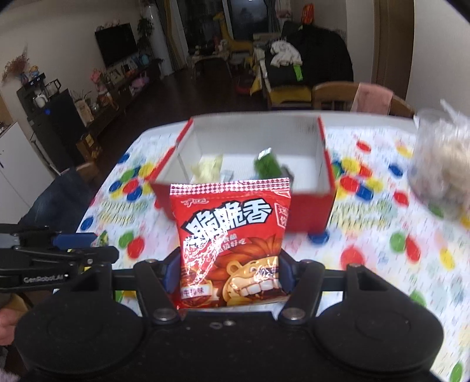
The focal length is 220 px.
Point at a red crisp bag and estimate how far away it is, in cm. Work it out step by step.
Pixel: (231, 226)
Edge pixels: (180, 245), (281, 241)
Span in pixels = √((281 − 180)² + (245 − 241)²) = 101 px
Actual span ≈ 6.2 cm
Distance from the camera = focal length × actual span ÷ span in pixels = 220 × 6.2 ÷ 101 = 13.5 cm
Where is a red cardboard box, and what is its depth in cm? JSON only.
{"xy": [237, 135], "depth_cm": 47.4}
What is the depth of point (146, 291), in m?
0.07
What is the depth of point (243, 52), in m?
3.79
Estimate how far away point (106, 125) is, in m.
2.40
